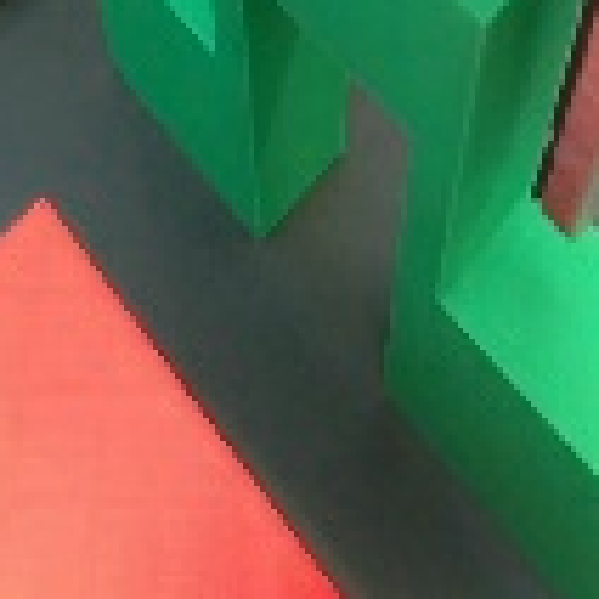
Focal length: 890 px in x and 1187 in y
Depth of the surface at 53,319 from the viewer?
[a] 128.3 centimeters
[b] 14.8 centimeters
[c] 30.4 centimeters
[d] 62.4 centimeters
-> b
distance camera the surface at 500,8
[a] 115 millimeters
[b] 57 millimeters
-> a
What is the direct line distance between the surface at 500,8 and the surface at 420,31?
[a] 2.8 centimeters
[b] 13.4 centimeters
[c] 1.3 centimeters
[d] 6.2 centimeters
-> c
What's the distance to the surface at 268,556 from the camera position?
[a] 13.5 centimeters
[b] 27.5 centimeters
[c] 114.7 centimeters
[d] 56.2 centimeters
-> a
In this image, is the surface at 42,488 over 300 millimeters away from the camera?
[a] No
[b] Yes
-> a
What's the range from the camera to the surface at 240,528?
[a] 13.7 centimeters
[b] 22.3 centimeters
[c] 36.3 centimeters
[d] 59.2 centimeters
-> a
